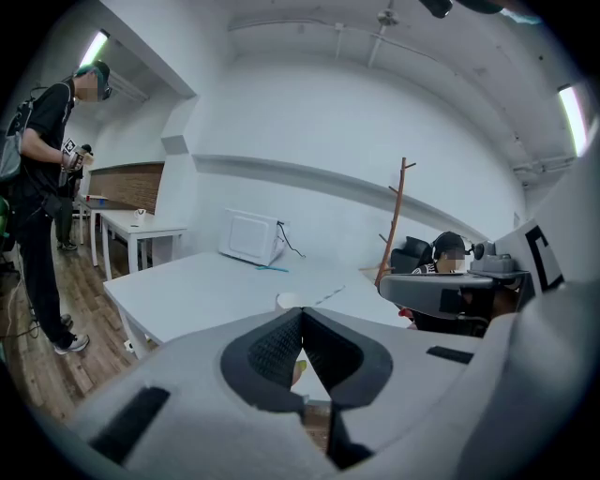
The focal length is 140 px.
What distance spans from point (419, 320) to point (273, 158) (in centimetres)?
126.9

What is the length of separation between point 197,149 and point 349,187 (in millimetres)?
1536

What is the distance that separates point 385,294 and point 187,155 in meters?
1.787

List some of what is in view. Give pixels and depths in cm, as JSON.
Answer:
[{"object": "cup", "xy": [288, 301], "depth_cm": 30.0}]

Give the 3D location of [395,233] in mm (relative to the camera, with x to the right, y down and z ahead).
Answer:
(889, -53, 1187)

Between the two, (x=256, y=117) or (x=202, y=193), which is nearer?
(x=256, y=117)

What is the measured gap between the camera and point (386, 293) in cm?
12.8

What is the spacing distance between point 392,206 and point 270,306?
4.342 feet

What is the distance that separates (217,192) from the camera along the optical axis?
4.165 ft

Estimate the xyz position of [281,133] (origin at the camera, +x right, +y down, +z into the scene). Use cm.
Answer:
(-16.1, -91.1, 104.5)

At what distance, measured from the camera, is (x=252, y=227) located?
2.177ft

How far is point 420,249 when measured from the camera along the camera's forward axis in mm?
1058

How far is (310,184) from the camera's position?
1.206 m

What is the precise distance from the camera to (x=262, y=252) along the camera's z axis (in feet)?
2.216

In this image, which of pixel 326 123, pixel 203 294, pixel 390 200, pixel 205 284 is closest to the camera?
pixel 203 294

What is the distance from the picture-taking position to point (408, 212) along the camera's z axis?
3.815 ft

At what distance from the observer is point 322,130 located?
1025mm

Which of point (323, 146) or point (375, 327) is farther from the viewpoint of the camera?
point (323, 146)
